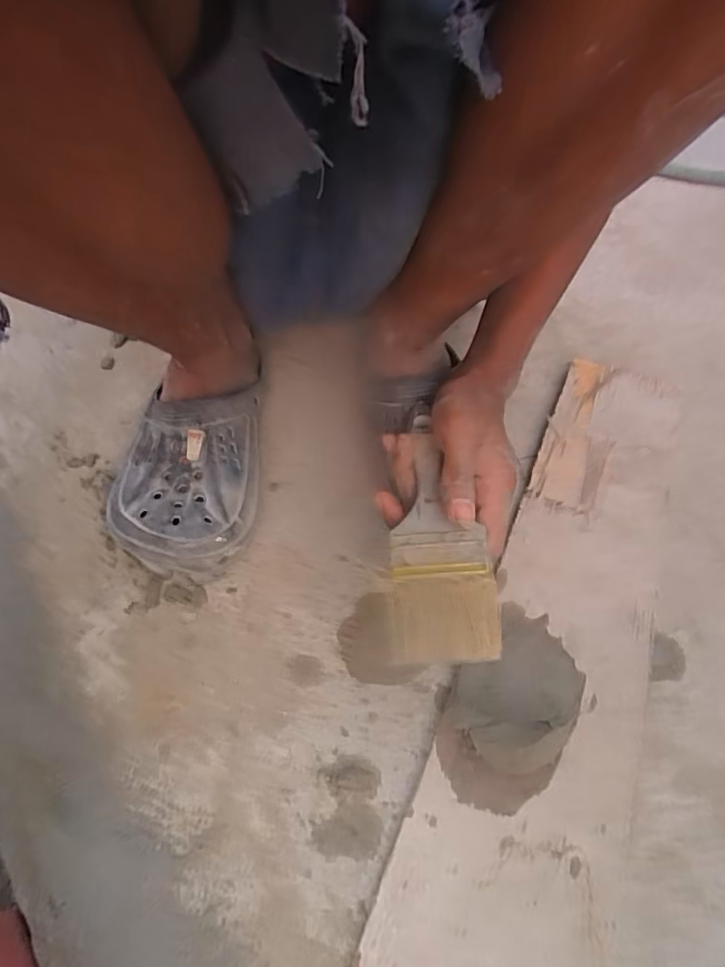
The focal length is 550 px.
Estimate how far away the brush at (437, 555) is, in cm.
34.7
